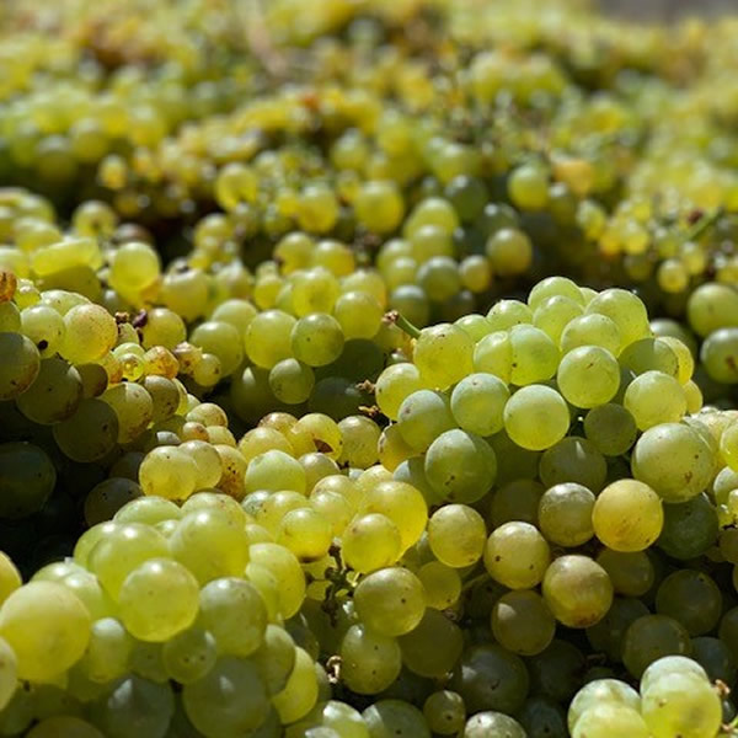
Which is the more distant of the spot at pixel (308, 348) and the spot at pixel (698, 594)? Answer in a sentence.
Of the spot at pixel (308, 348) and the spot at pixel (698, 594), the more remote from the camera is the spot at pixel (308, 348).
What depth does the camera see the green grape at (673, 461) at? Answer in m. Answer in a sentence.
The estimated depth of the green grape at (673, 461) from the camera is 0.308 metres.
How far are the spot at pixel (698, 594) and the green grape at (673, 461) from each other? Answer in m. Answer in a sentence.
Measured in 3D, the distance from the spot at pixel (698, 594) to the green grape at (673, 461) is 0.027 metres.
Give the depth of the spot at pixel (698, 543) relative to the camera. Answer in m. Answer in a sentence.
Seen from the camera, the spot at pixel (698, 543) lies at a depth of 0.315 metres.
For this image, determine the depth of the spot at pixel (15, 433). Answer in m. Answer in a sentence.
Seen from the camera, the spot at pixel (15, 433) lies at a depth of 0.326 metres.
